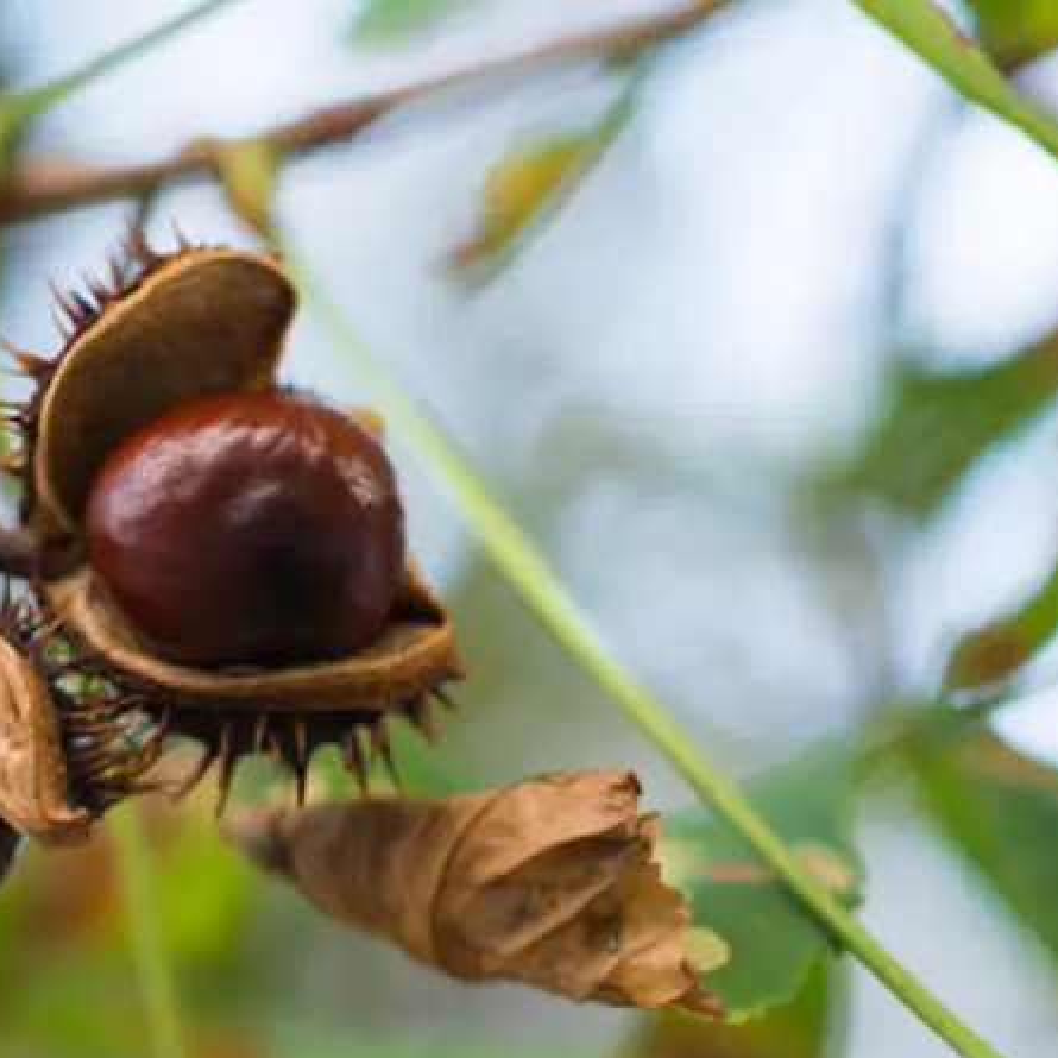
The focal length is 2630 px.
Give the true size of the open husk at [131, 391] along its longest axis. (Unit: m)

My estimate is 0.057 meters.

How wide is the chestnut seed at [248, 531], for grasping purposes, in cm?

3.1 centimeters, roughly.

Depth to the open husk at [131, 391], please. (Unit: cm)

About 27.2 centimeters.

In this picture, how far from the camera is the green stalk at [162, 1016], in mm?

Somewhere near 310 millimeters.

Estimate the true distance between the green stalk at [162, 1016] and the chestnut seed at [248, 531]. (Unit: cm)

8.1 centimeters or so.

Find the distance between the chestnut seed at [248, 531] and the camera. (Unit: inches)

Around 9.9 inches.

